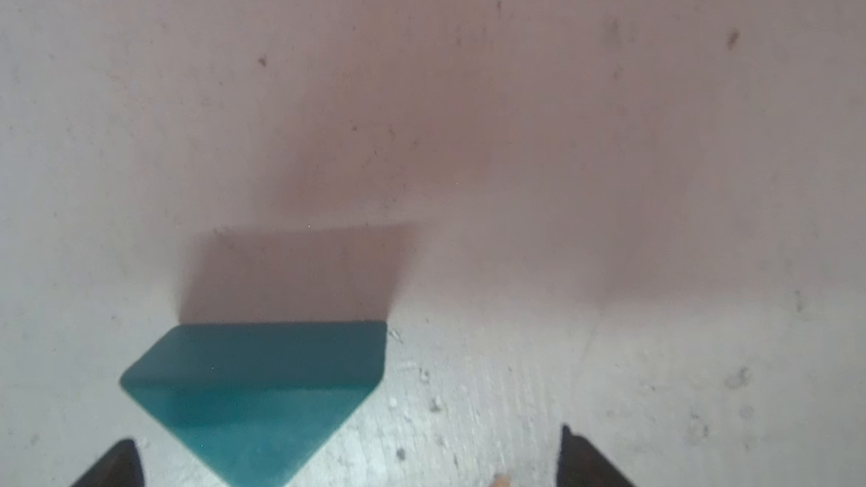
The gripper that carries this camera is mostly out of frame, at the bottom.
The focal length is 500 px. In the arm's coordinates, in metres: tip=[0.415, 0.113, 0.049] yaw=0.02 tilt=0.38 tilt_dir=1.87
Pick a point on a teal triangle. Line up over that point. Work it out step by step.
Teal triangle: at (251, 407)
Where the gripper would land: (376, 374)
Offset right in the image ≈ -0.024 m
Offset up in the image ≈ 0.005 m (measured parallel to the ground, though from here the point appears below the landing spot)
Image right, in the arm's axes = (cos(yaw), sin(yaw)) = (cos(0.02), sin(0.02)) = (1.000, 0.020)
Image up, in the arm's axes = (-sin(yaw), cos(yaw)) = (-0.020, 1.000)
Move = offset right · image right + offset up · image up = -0.024 · (1.000, 0.020) + 0.005 · (-0.020, 1.000) = (-0.024, 0.005) m
New position = tip + move = (0.415, 0.113) + (-0.024, 0.005) = (0.391, 0.118) m
Distance to move = √((-0.024)² + 0.005²) = 0.025 m
Already lined up (within 0.02 m)? 0.025 ≥ 0.02, so no
